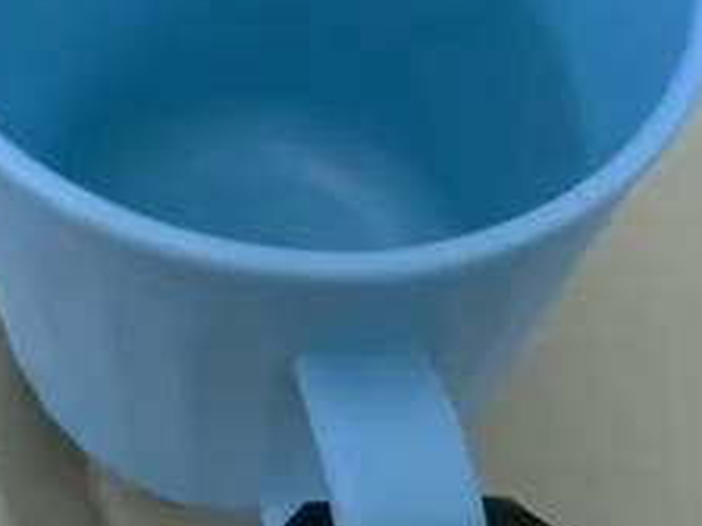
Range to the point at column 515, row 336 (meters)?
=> 0.115
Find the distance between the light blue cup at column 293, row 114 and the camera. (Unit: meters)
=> 0.179
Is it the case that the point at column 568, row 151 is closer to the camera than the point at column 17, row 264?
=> nope
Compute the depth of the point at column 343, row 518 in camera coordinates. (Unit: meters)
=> 0.086
